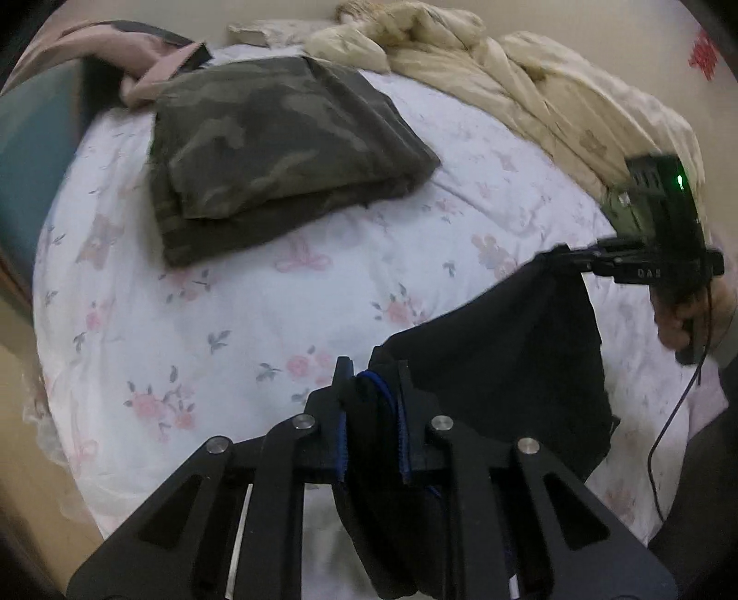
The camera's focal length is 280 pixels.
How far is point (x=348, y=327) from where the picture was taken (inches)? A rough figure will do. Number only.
8
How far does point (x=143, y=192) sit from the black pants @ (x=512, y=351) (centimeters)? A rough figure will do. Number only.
39
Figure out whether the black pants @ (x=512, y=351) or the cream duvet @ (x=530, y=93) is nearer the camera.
black pants
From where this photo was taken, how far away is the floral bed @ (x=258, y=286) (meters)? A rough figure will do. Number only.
0.21
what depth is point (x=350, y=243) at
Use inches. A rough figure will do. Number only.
10
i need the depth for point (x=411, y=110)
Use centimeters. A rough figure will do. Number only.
45
